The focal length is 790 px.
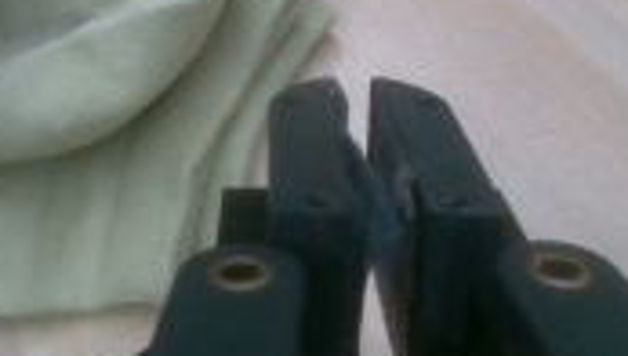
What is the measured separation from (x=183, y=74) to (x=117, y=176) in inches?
0.95

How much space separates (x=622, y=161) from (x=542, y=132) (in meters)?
0.01

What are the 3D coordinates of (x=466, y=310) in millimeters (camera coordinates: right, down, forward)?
(13, 11, 71)

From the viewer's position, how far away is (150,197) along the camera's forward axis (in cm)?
13.8

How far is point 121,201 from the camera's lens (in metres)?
0.14

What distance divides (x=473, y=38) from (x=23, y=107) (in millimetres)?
91

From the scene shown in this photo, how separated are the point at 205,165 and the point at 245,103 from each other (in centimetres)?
1.8

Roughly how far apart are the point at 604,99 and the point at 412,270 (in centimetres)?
10.0

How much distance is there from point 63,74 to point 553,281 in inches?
4.00

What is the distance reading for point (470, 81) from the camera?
16.0cm

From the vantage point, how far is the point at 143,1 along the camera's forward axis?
0.478 ft

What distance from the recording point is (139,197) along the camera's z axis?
0.454 feet

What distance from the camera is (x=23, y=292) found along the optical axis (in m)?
0.14

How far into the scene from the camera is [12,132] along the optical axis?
0.14 metres

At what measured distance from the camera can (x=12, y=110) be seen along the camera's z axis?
138mm

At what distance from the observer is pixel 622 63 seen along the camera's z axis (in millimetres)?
158

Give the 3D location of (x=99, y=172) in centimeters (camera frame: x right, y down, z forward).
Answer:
(-4.0, -0.1, 14.6)

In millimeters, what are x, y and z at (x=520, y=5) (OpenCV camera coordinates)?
(44, -37, 166)
